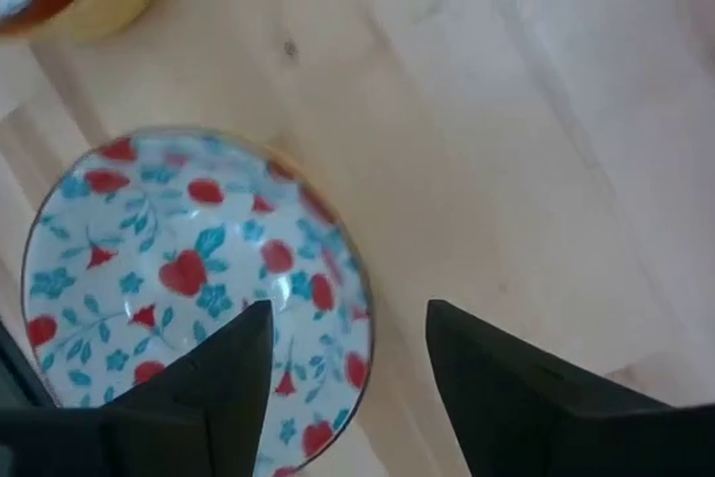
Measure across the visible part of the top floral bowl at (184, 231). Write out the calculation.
True size ≈ 11.6 cm
Edge pixels: (32, 230), (371, 351)
Size in the image = sqrt((371 - 32)^2 + (351 - 230)^2) = 360 px
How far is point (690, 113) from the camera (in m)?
0.15
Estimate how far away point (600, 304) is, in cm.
16.9
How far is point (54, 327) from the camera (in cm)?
15.3
